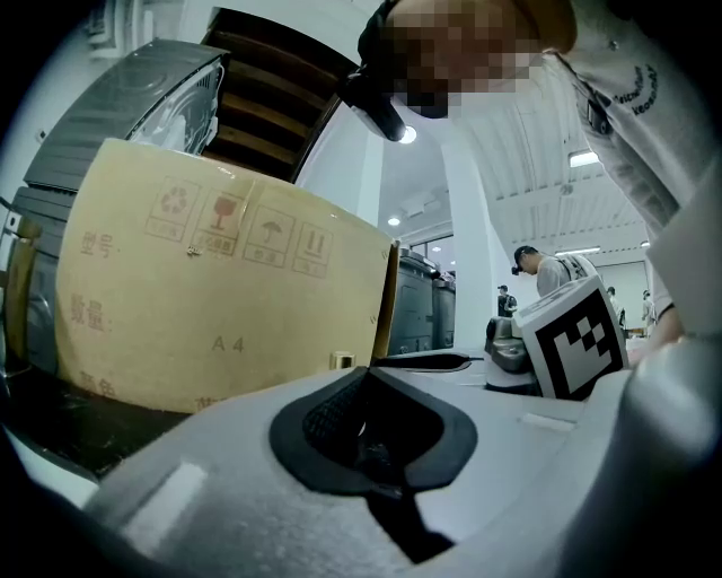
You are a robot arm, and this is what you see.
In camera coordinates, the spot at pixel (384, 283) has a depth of 0.323 m.
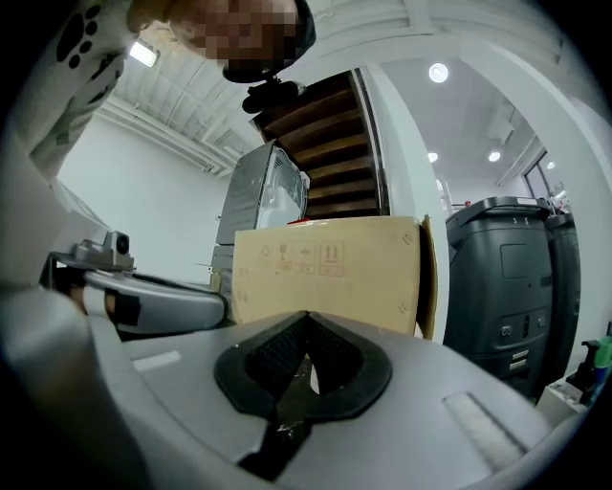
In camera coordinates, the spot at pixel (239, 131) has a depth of 1.464 m.
